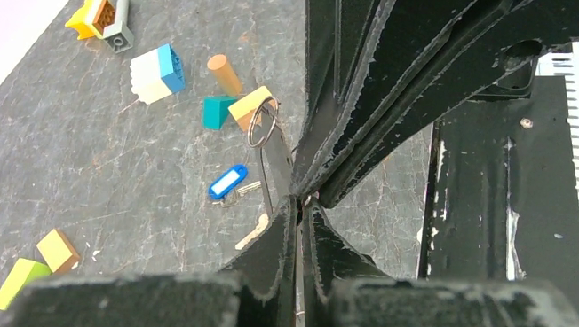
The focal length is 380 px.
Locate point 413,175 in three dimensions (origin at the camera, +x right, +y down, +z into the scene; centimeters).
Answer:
(11.8, 1.1, 36.0)

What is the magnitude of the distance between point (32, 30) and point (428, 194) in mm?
759

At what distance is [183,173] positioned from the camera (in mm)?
443

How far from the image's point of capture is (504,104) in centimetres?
36.6

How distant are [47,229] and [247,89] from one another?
0.29 m

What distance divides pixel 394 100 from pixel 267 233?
0.05 m

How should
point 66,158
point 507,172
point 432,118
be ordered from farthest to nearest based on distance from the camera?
point 66,158 → point 507,172 → point 432,118

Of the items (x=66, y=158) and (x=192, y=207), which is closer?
(x=192, y=207)

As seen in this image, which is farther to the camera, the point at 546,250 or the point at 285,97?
the point at 285,97

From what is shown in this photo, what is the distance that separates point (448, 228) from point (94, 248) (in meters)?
0.36

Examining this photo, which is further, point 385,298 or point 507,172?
point 507,172

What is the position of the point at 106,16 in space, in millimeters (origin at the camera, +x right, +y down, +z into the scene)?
(-304, -245, 643)

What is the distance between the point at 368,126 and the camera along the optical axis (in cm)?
10.5

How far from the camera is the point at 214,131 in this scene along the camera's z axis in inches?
18.21

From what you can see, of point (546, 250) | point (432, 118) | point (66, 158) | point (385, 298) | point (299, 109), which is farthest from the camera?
point (66, 158)

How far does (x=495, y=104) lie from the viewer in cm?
37.0

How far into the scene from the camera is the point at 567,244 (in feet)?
0.95

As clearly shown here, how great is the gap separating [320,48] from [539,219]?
275mm

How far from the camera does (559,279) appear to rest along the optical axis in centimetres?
27.9

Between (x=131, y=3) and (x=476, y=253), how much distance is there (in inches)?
26.66

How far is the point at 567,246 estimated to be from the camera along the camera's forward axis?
288 millimetres

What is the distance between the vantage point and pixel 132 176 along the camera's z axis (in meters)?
0.46

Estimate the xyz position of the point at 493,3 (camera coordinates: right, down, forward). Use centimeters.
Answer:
(4.2, -3.3, 7.6)
